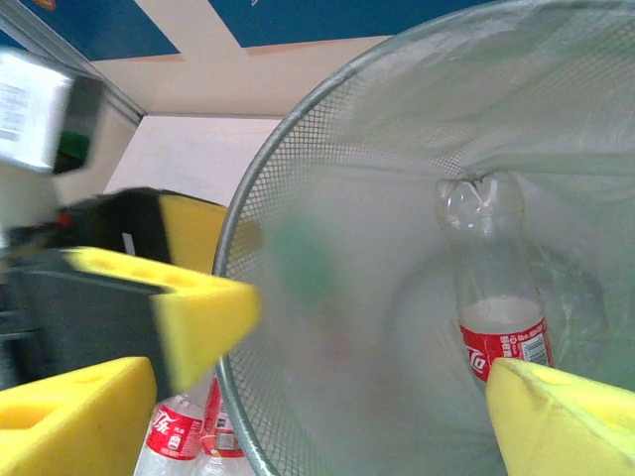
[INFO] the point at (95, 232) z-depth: 183 millimetres
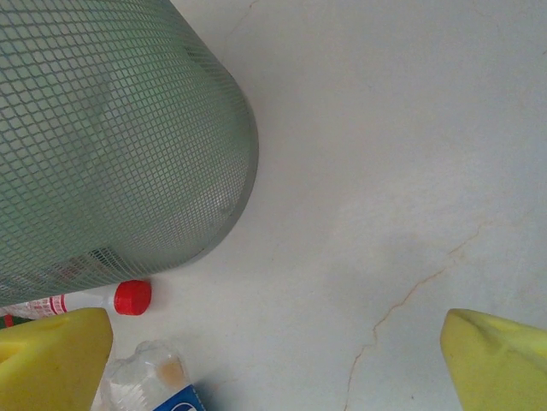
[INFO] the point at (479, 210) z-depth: 225 millimetres
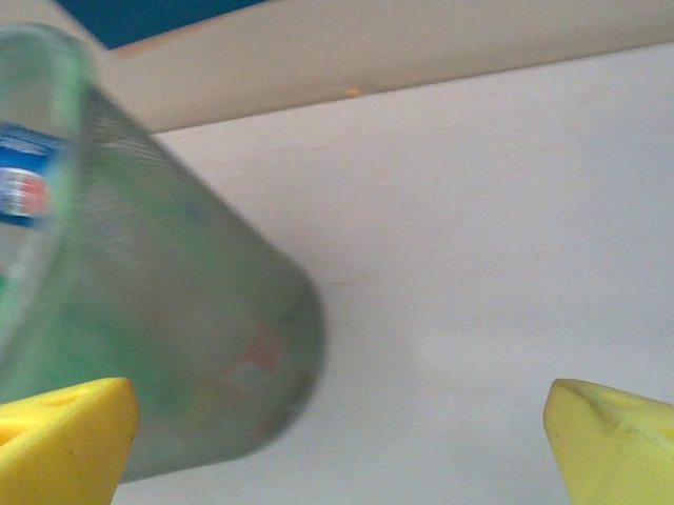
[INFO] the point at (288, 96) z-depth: 533 millimetres
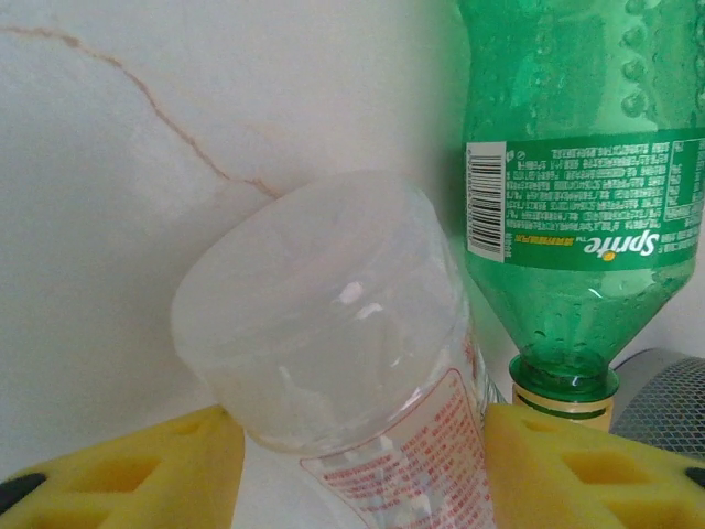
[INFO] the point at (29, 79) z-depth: 78 millimetres
